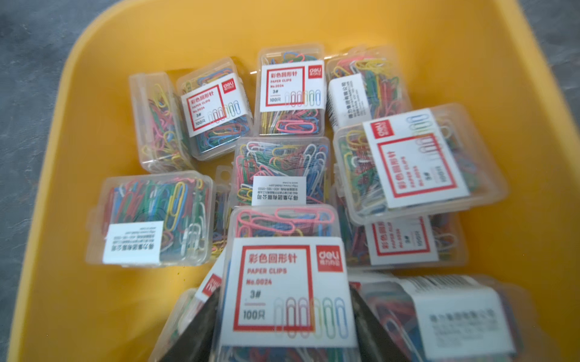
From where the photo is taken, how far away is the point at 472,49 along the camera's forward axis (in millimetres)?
104

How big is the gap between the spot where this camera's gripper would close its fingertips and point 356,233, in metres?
0.06

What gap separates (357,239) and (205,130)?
12.8cm

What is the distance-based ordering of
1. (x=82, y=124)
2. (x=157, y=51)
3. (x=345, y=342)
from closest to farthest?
(x=345, y=342)
(x=82, y=124)
(x=157, y=51)

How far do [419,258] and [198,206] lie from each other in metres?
0.13

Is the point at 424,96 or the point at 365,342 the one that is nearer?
the point at 365,342

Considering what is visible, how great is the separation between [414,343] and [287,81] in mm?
156

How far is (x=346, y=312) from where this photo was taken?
0.07 m

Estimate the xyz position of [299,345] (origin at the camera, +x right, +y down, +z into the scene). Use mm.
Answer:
(5, 50, 66)

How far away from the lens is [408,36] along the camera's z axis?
0.14 m

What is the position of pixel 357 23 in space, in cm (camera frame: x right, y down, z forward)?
(5.4, -10.7, 14.8)

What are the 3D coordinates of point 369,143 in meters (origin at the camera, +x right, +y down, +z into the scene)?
(0.046, -0.019, 0.108)

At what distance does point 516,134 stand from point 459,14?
2.68 inches

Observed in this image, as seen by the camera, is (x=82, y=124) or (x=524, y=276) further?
(x=82, y=124)

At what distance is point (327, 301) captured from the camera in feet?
0.23

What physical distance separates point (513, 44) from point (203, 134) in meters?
0.17

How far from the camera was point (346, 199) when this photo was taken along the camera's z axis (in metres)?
0.11

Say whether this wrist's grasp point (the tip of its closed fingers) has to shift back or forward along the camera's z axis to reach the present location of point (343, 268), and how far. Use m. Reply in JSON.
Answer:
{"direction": "back", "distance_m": 0.018}

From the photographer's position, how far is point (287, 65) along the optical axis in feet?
0.50

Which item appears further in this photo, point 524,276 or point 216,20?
point 216,20

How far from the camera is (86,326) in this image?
11.7cm

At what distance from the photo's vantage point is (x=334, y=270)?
76mm

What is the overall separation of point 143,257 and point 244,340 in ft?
0.26

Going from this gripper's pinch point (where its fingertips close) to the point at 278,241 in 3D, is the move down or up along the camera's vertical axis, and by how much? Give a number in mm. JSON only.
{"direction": "up", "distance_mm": 28}

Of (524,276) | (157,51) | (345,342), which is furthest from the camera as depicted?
(157,51)

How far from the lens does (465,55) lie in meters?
0.11

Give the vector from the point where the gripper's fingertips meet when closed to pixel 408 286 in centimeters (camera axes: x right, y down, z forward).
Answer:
(5.9, -0.4, 0.1)
